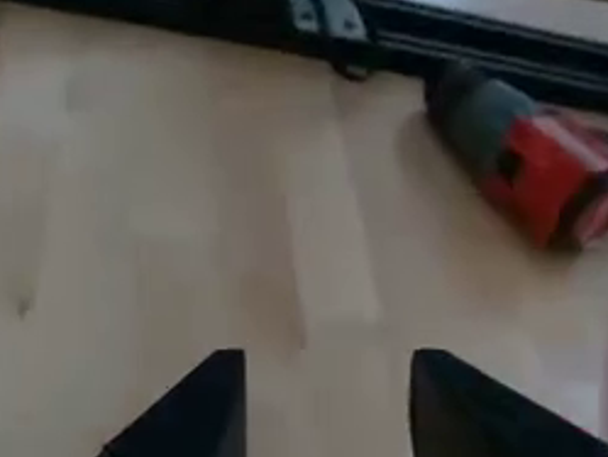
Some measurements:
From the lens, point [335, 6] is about 55.0 centimeters away.
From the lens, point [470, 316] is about 43.6 centimeters away.
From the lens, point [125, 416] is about 33.0 centimeters away.
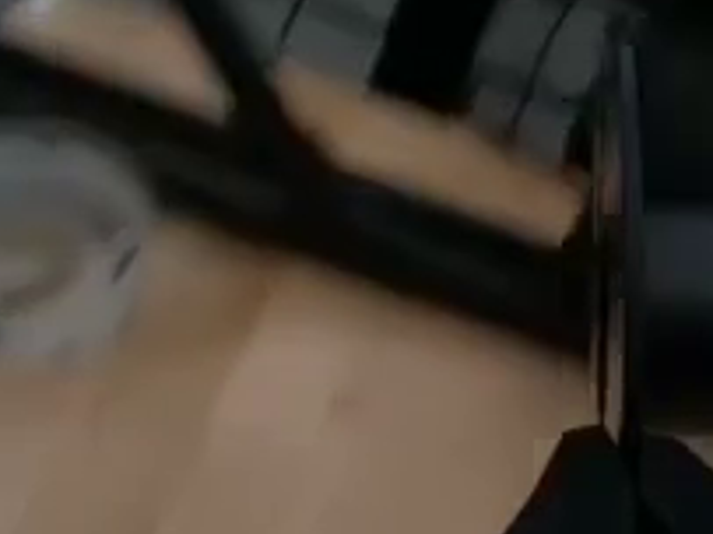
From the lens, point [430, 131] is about 69.5 centimeters away.
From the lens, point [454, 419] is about 51.1 centimeters away.
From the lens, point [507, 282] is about 56.9 centimeters away.
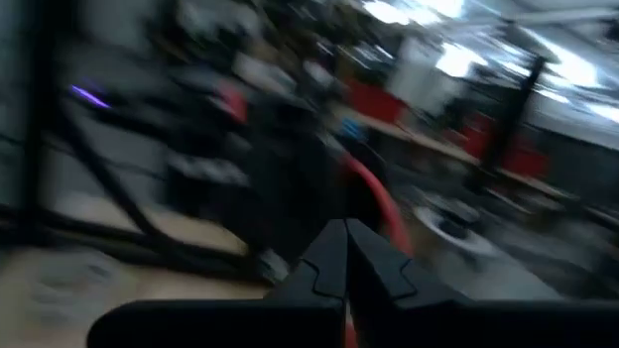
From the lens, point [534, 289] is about 308.0 centimeters away.
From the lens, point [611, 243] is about 224.6 centimeters away.
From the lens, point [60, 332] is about 40.4 centimeters away.
